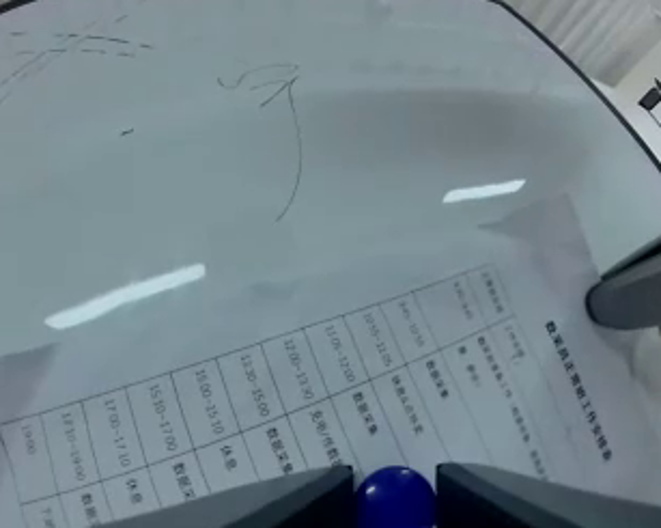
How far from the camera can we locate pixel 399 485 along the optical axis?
0.088 metres

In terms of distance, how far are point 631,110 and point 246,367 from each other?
11.819ft

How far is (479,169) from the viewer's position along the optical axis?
178 mm

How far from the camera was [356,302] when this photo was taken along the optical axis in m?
0.123

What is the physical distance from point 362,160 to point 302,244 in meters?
0.061

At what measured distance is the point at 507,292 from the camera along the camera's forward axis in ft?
0.453

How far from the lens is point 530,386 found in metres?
0.116

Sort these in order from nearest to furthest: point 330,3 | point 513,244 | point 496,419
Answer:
1. point 496,419
2. point 513,244
3. point 330,3

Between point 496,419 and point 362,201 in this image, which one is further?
point 362,201

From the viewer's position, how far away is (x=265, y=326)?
114mm

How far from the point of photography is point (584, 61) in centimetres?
207.2

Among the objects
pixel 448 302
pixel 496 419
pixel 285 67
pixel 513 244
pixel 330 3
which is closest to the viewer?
pixel 496 419

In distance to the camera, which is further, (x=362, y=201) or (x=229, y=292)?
(x=362, y=201)

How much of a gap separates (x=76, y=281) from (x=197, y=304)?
50 mm

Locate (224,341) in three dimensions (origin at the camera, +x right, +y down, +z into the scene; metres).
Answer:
(-0.037, 0.026, 0.109)

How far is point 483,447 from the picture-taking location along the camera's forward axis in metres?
0.102

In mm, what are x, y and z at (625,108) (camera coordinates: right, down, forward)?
(2572, -1497, 2110)

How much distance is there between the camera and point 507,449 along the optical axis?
10.2 centimetres

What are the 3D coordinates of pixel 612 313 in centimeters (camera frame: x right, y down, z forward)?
(13.8, 2.2, 12.4)

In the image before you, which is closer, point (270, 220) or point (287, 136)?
point (270, 220)

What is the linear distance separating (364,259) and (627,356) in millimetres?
159

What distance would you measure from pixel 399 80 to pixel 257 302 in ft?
0.607
